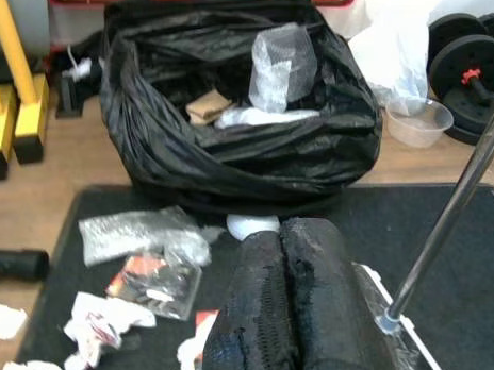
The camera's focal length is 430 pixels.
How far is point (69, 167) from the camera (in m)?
0.936
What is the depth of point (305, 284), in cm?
7.2
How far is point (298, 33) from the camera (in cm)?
83.8
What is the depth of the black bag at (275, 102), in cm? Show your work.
Real span ≈ 47.6 cm
Opposite edges: (103, 114), (374, 96)
Apparent span = sqrt((374 - 103)^2 + (114 - 96)^2) = 272 px
Distance = focal length * real span / apparent span = 430 * 47.6 / 272 = 75.2 cm
